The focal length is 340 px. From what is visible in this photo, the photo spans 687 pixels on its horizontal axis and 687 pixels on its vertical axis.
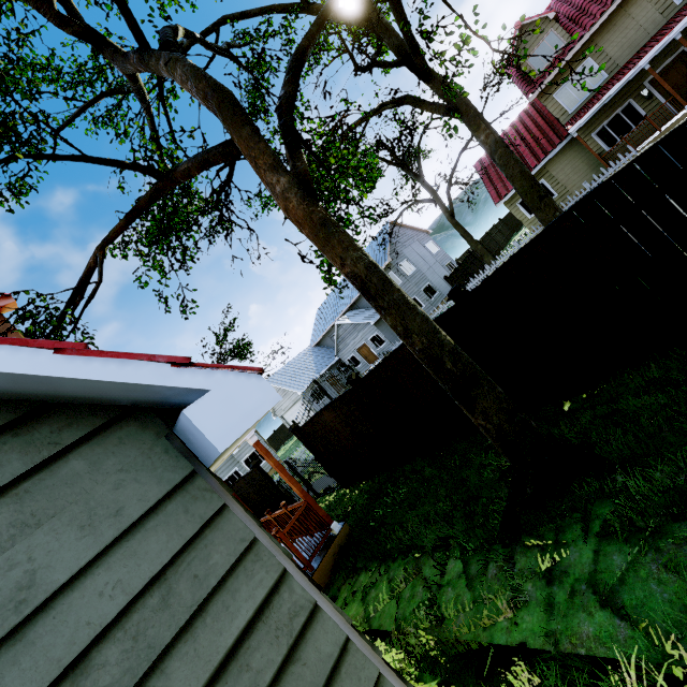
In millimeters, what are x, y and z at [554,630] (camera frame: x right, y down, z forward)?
(1831, 2493, 2982)

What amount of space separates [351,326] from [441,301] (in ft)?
28.2

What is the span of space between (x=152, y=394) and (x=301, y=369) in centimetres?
3424

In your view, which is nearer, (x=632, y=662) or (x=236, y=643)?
(x=236, y=643)

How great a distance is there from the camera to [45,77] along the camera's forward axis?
1464cm

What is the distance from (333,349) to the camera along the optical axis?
3872cm

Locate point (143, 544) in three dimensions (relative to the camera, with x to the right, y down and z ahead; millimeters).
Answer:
(-959, 964, 1646)

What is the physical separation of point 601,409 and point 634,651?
305 centimetres

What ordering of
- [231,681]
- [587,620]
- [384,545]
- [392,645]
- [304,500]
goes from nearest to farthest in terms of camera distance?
[231,681] < [587,620] < [392,645] < [384,545] < [304,500]

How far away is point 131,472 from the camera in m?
1.77

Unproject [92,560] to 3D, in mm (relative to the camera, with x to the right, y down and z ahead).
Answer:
(-1119, 971, 1534)

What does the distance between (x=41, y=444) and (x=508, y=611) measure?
13.6 feet

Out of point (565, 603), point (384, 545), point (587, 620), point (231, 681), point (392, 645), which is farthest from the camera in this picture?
point (384, 545)

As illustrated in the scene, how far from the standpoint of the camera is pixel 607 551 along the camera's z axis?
10.5 ft

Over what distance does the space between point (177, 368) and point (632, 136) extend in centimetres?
2356

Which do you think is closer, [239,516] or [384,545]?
[239,516]

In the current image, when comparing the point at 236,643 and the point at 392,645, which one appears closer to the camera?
the point at 236,643

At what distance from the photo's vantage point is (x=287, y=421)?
36.7 m

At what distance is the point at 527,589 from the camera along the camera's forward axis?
3.47 m

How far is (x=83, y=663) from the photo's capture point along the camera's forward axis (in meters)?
1.37

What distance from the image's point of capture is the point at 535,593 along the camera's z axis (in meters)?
3.39

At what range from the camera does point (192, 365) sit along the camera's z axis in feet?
6.32

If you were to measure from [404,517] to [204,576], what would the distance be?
5.50 metres
